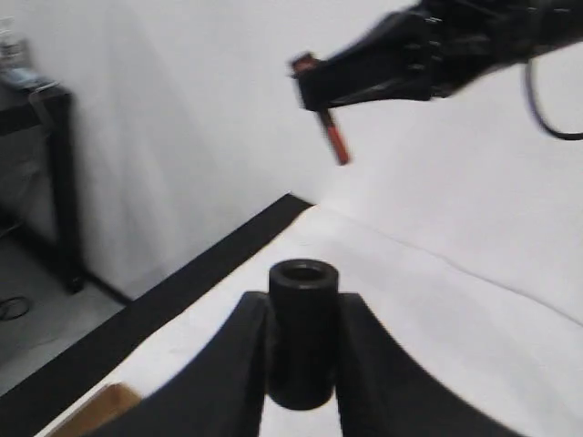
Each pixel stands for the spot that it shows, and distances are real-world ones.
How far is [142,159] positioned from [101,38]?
0.30 metres

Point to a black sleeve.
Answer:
(302, 297)

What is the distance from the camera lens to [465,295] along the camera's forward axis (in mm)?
762

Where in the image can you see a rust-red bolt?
(335, 141)

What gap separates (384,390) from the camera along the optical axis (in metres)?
0.07

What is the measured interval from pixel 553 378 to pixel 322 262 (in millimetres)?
690

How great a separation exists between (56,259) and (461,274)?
1.36 metres

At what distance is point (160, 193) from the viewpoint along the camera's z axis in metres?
1.19

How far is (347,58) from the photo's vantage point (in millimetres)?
254

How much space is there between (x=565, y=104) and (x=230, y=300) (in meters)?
0.54

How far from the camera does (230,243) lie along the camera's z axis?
2.637ft

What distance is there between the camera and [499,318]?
2.396 feet

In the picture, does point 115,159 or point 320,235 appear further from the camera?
point 115,159

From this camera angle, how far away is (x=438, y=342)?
67.4 centimetres

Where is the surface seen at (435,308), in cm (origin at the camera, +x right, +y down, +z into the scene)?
(23.2, 17.7, 73.1)

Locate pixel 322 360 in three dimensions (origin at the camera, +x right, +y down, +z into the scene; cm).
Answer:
(0.7, 3.8, 10.5)

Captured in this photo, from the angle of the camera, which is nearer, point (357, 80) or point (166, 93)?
point (357, 80)

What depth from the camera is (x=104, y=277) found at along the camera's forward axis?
1.56 m

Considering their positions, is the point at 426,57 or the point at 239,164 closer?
the point at 426,57
